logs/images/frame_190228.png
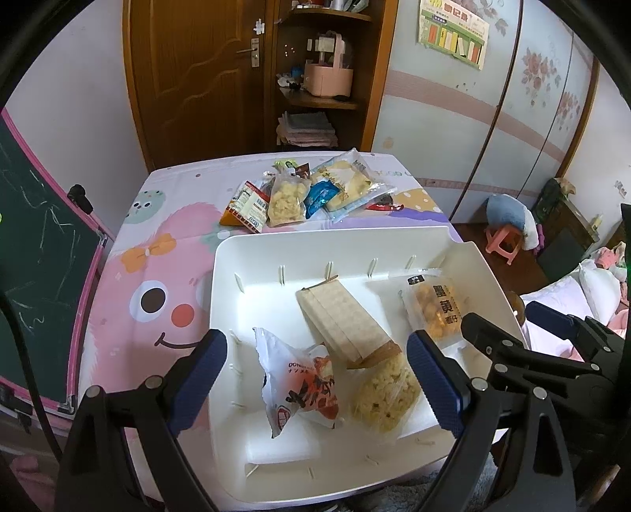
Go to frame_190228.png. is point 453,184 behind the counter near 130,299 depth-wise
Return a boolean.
True

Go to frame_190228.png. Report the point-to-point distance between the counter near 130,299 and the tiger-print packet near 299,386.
Approximately 27.9 cm

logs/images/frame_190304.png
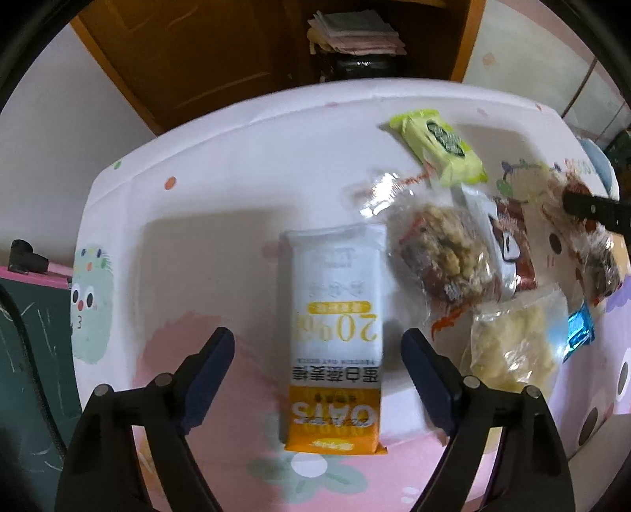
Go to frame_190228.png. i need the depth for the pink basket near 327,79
Approximately 78.9 cm

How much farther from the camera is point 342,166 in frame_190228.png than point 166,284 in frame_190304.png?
29.7 cm

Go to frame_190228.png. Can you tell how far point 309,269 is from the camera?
Approximately 29.7 cm

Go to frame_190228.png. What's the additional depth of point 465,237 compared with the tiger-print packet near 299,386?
Approximately 127.9 cm

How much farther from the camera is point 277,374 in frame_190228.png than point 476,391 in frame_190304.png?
11.2 cm

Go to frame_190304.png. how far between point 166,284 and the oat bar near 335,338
Approximately 11.6 cm

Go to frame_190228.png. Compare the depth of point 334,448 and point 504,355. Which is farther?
Point 334,448

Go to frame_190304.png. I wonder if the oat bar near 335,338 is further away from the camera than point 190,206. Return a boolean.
False

